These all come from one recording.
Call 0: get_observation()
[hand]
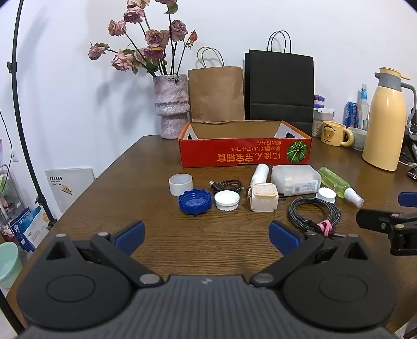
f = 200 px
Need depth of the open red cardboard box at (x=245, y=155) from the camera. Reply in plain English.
I'd say 0.450 metres.
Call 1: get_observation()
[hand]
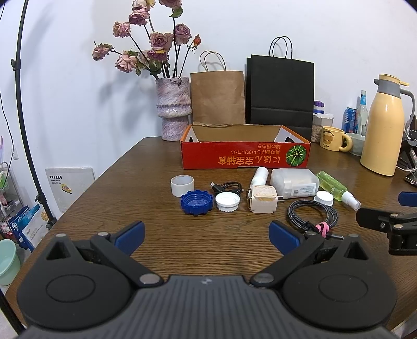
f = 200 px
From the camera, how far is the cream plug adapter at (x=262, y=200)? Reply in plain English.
0.299 metres from the camera.
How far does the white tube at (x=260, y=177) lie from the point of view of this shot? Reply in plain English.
Roughly 0.375 metres.
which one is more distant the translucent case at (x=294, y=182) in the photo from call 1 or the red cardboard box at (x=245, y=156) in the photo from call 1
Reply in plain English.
Farther: the red cardboard box
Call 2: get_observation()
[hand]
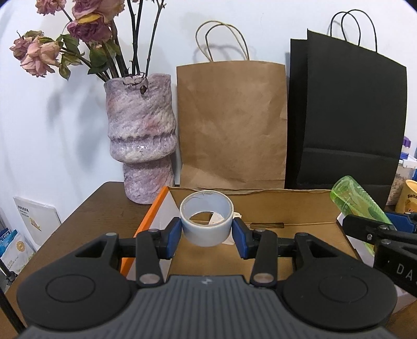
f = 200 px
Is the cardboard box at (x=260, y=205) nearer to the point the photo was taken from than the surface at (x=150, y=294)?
No
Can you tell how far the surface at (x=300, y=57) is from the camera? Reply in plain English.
Depth: 0.256 metres.
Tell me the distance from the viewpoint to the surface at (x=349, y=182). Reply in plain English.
Approximately 0.148 metres.
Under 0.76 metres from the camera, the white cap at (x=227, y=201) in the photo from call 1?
Yes
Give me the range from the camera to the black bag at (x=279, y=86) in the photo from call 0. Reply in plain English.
Roughly 0.609 metres.
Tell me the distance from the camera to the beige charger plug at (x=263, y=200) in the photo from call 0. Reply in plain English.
Looks like 0.291 metres.
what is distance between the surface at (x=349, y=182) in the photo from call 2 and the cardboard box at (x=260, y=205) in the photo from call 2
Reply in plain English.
Straight line: 0.157 metres.
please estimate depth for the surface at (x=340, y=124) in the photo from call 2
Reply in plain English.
Depth: 0.261 metres.
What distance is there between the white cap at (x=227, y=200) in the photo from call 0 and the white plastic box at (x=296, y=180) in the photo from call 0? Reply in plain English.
It's about 0.128 metres.
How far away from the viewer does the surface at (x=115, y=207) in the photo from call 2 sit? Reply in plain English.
Roughly 0.357 metres.
